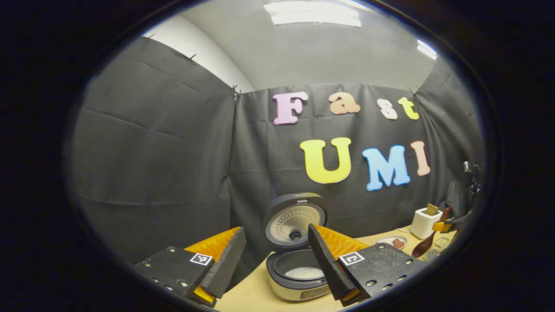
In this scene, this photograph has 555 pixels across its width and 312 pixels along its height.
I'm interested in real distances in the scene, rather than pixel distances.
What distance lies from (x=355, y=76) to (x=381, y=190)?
2.478m

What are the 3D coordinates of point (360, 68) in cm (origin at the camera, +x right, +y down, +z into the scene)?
(148.3, -183.3, 165.7)

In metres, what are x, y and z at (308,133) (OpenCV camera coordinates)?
(0.217, -0.199, 0.954)

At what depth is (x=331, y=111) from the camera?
96.4 cm

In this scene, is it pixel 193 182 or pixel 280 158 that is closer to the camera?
pixel 193 182

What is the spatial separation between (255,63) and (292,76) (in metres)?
0.792

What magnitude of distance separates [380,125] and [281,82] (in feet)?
7.727

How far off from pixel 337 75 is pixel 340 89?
1594 mm

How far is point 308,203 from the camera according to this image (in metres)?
0.392

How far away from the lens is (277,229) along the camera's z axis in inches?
15.87

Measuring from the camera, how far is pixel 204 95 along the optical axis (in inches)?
32.21

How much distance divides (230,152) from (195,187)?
17.59 inches

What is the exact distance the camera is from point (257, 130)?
104.5 centimetres

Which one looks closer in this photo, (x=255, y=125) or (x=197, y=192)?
(x=197, y=192)

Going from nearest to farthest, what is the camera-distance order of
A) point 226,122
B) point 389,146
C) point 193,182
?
point 193,182
point 389,146
point 226,122

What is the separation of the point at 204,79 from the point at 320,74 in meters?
2.187

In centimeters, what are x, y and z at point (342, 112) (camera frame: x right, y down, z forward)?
(49.5, -40.4, 93.9)

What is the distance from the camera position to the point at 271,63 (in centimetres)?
192.1

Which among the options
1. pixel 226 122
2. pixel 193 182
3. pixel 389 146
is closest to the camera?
pixel 193 182

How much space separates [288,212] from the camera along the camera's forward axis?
1.281ft

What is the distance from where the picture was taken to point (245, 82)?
2274 mm

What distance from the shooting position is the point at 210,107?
2.933 feet

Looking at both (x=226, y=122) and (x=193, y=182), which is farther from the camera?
(x=226, y=122)
